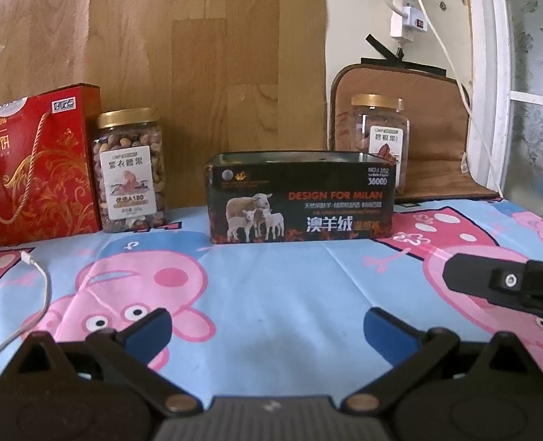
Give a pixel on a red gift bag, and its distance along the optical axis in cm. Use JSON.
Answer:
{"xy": [34, 164], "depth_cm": 29.9}

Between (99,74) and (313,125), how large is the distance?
1.245 ft

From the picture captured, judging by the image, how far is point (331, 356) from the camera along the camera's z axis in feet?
0.547

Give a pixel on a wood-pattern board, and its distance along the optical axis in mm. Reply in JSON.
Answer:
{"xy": [133, 47], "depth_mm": 400}

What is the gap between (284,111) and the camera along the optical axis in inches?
19.94

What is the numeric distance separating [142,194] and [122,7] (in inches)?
12.94

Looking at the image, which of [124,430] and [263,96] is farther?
[263,96]

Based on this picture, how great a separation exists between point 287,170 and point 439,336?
0.234m

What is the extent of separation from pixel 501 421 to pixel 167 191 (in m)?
0.511

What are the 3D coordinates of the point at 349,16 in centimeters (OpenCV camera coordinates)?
(14.3, -38.3, 46.8)

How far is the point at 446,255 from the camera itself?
27.5 centimetres

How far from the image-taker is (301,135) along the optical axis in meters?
0.531

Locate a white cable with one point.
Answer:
[47,291]

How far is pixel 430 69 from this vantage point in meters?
0.539

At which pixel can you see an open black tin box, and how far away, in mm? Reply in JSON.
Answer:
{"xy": [301, 199], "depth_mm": 305}

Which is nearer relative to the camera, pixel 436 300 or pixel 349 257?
pixel 436 300

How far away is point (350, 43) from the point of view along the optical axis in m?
0.488

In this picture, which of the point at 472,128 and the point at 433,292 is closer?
the point at 433,292

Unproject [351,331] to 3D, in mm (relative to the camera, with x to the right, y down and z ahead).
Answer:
(53, 72, 187)

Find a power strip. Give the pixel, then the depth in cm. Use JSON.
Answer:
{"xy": [408, 18], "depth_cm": 42.4}

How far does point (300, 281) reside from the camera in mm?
245

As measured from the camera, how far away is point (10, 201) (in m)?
0.298
